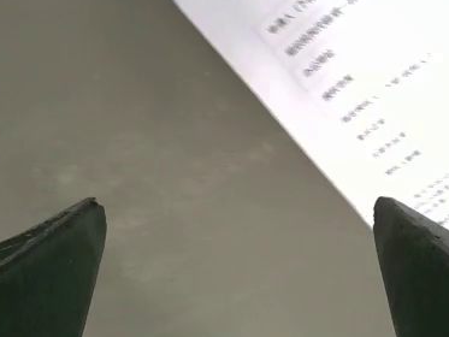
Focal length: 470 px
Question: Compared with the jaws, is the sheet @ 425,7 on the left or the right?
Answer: Right.

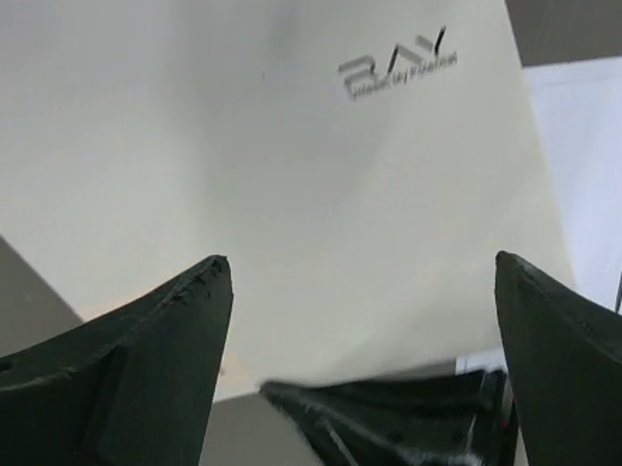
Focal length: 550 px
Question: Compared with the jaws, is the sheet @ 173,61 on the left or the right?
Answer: Left.

